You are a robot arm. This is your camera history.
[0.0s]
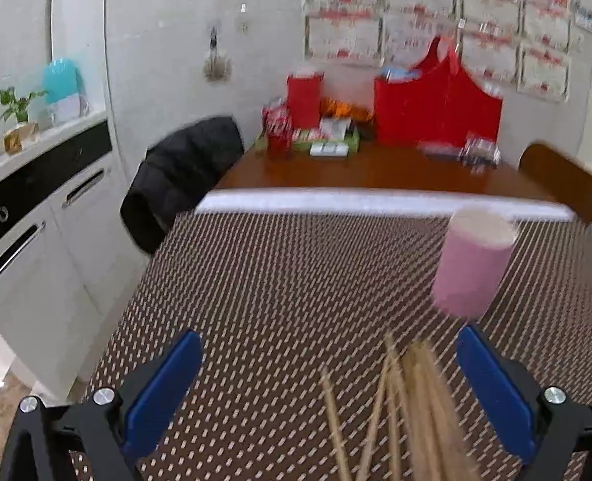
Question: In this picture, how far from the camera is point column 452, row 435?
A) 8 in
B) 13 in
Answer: A)

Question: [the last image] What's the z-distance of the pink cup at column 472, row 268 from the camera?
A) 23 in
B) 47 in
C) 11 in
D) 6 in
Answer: C)

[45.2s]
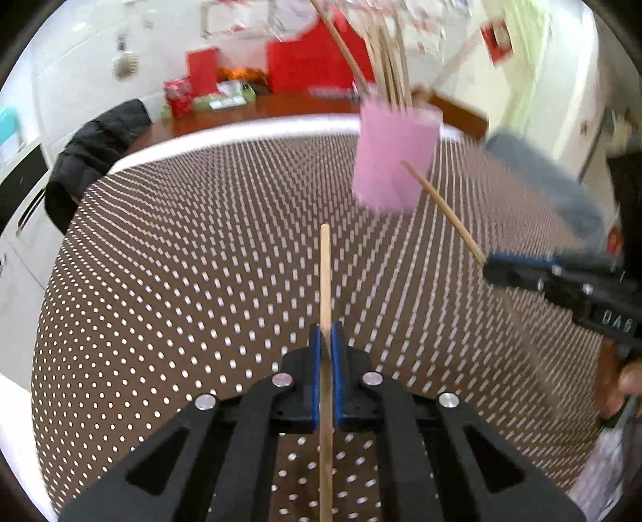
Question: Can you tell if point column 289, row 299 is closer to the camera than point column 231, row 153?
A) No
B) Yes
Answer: B)

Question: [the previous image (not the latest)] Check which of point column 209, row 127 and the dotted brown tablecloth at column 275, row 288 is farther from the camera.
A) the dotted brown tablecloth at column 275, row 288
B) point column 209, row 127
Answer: B)

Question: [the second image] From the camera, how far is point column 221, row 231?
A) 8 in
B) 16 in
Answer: A)

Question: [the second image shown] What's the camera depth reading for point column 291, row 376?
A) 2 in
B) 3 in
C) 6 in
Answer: B)

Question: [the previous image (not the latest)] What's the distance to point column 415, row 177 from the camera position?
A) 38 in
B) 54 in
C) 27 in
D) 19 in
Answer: C)

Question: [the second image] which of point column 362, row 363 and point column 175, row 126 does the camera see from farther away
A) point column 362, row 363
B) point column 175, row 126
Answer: B)

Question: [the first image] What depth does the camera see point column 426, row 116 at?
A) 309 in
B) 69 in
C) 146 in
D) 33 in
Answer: D)

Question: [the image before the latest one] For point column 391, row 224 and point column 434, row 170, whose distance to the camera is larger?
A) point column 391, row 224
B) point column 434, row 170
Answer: B)

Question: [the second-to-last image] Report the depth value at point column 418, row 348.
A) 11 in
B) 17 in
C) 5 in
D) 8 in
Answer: A)

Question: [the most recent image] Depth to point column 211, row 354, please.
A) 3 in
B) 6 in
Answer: B)

